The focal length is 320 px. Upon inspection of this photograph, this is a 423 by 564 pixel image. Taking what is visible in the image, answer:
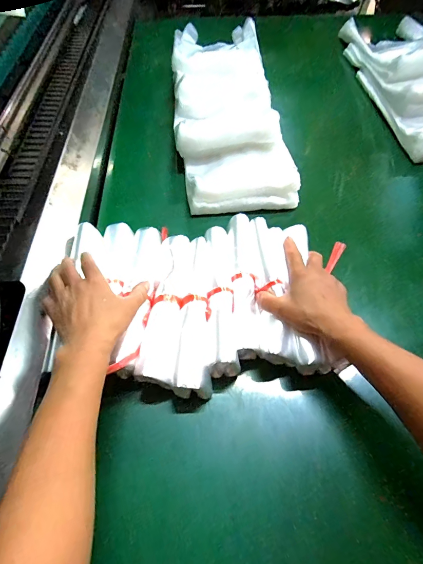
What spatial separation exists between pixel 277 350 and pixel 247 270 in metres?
0.116

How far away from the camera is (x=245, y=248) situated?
0.450m

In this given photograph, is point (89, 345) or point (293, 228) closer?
point (89, 345)

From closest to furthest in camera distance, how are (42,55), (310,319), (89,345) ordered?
(89,345) < (310,319) < (42,55)

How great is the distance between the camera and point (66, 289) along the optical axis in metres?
0.357

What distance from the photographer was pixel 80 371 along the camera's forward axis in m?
0.288

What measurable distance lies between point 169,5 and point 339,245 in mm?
1045

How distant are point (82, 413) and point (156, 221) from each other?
0.359 meters

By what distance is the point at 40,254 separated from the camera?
416mm

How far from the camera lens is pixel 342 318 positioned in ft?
1.165

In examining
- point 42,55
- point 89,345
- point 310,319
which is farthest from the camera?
point 42,55

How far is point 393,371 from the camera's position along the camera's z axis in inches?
12.27

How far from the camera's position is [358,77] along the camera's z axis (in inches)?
29.76

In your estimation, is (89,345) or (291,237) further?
(291,237)

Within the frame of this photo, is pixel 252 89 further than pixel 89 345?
Yes

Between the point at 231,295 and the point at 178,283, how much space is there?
0.231 feet

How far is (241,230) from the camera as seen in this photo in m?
0.462

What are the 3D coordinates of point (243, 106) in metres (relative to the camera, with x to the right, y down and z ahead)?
(0.061, -0.341, 0.619)

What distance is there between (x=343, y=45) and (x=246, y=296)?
79.6cm

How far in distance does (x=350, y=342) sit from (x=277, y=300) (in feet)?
0.310

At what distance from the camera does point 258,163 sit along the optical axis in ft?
1.909

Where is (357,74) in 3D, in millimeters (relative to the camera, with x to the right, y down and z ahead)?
(345, -490, 751)

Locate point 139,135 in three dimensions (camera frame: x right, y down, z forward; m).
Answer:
(-0.146, -0.299, 0.648)
